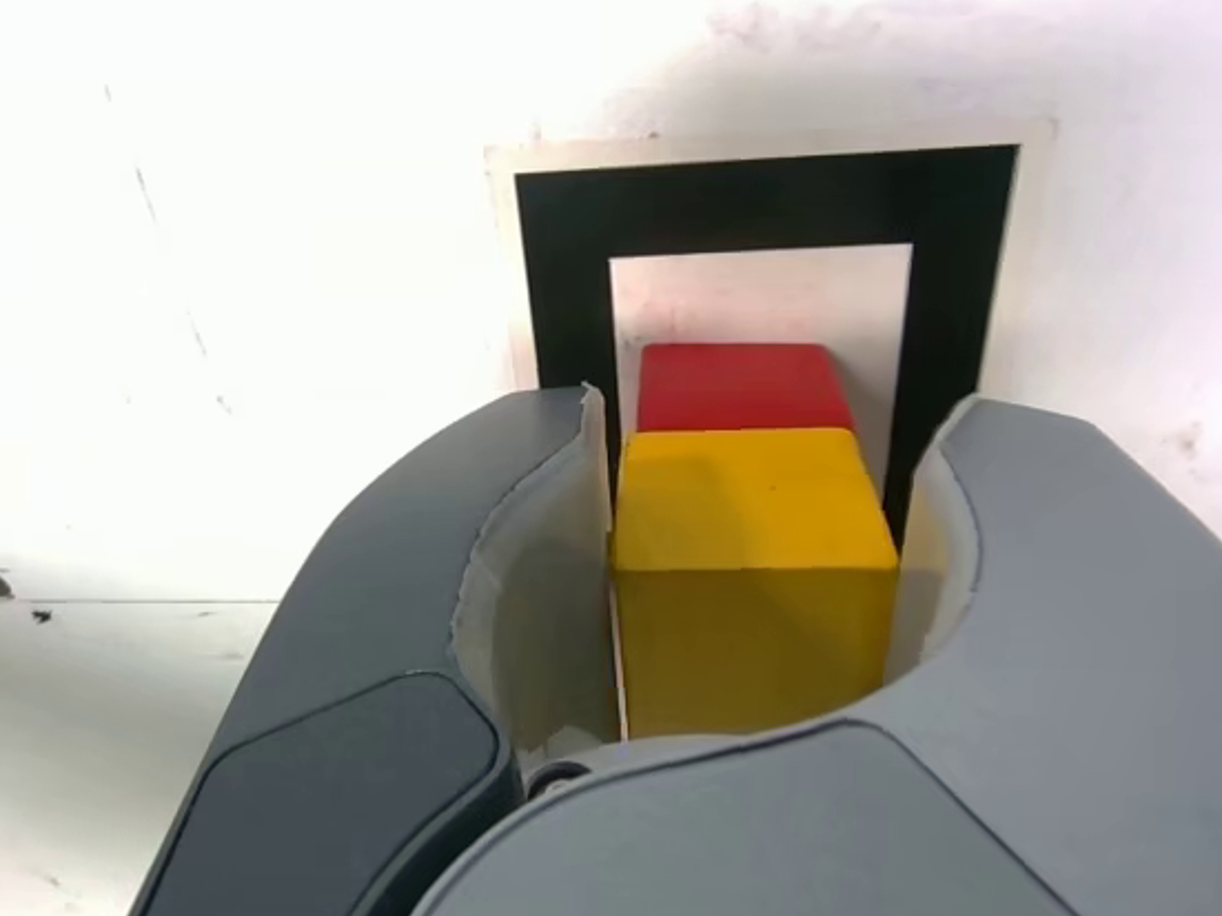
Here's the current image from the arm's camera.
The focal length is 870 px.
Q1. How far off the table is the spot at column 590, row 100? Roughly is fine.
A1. Approx. 0 inches

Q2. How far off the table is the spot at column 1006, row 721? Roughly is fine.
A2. Approx. 5 inches

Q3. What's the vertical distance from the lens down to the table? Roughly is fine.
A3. Approx. 7 inches

